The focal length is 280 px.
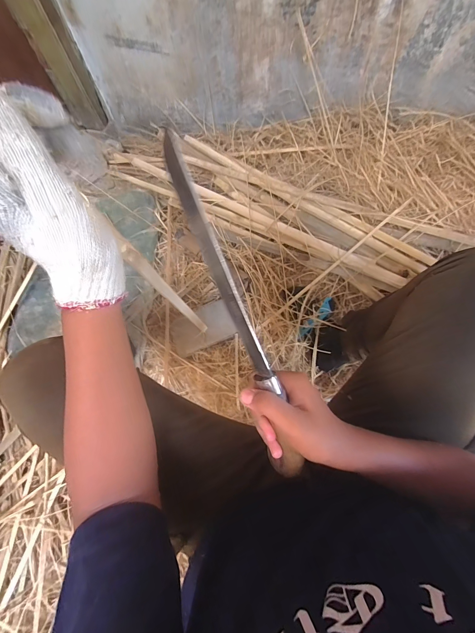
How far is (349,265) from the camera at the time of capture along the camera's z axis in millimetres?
689

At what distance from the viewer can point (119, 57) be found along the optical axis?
809 millimetres

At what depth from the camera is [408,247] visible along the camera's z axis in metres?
0.672

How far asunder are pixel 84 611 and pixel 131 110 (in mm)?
1225

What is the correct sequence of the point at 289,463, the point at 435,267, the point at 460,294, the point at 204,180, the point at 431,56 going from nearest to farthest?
the point at 289,463, the point at 460,294, the point at 435,267, the point at 431,56, the point at 204,180

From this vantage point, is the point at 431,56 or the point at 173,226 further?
the point at 173,226

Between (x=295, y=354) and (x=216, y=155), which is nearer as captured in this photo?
(x=295, y=354)

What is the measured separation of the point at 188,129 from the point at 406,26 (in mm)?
640

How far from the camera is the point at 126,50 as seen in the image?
78.5 cm

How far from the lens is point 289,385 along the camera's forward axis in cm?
30.1

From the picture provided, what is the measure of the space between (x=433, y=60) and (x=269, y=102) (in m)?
0.388

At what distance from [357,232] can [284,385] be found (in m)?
0.545

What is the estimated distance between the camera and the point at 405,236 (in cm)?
67.7

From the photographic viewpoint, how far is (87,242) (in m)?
0.203

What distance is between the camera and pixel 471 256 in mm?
354

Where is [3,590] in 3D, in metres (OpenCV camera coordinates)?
(-0.512, 0.600, 0.620)

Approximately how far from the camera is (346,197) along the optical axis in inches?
29.45

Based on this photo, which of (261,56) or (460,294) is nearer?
(460,294)

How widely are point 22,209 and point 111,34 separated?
904 millimetres

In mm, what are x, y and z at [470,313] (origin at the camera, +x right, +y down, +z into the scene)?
(290, -4, 352)

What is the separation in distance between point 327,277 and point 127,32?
82.9 centimetres

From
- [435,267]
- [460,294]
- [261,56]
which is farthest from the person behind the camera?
[261,56]

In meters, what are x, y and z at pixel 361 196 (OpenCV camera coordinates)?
(0.324, -0.315, 0.742)
